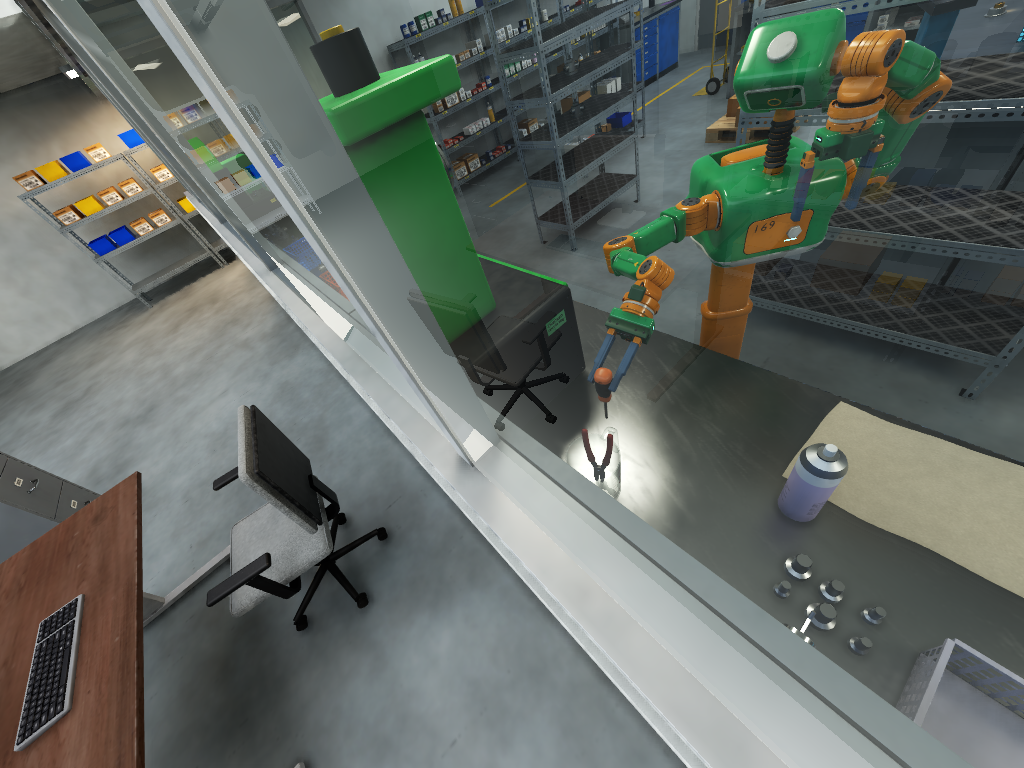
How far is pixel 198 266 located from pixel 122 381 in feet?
11.190

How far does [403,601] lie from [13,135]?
8.371m

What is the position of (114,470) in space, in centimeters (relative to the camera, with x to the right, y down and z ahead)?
(-336.5, 73.2, 316.9)

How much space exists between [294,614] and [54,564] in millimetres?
951

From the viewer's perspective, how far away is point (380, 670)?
160.1 cm

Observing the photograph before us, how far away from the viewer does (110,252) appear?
538.4 cm

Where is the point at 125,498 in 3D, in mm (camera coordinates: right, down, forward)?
(-1746, 517, 1691)

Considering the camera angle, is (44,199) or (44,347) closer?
(44,199)

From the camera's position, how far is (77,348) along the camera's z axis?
5.586m

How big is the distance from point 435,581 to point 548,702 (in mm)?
687

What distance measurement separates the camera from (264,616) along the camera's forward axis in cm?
191.3

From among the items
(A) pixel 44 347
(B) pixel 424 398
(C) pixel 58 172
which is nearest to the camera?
(B) pixel 424 398

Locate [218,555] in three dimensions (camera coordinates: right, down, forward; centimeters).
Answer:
(-172.9, 101.1, 220.6)

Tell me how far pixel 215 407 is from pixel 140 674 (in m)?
2.834

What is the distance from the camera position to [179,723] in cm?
168.4

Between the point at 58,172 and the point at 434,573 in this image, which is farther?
the point at 58,172

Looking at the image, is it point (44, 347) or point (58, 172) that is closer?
point (58, 172)

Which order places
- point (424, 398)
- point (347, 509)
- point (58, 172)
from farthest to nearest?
point (58, 172) → point (347, 509) → point (424, 398)

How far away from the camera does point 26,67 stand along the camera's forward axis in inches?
169.61

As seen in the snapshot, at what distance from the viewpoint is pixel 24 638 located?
1.322 m

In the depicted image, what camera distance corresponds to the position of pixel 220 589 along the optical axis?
4.273ft

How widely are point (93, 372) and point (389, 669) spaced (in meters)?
5.928

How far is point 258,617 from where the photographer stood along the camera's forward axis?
1918 mm
